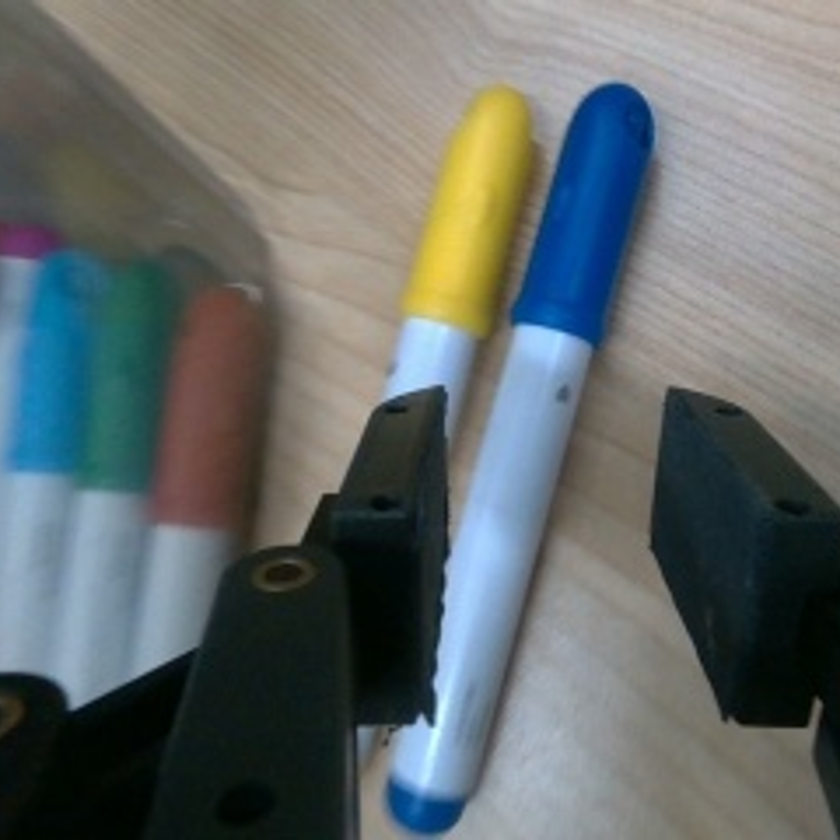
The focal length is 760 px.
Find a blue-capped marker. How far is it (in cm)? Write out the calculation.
Location: (558, 313)
Edges: (481, 448), (558, 469)
Size in the image = sqrt((558 - 481)**2 + (469 - 448)**2) = 80 px
Real size ~ 1.4 cm
Depth = focal length * real size / size in the image = 760 * 1.4 / 80 = 13.3 cm
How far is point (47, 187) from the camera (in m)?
0.19
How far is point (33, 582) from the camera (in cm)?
14.9
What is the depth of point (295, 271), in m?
0.17
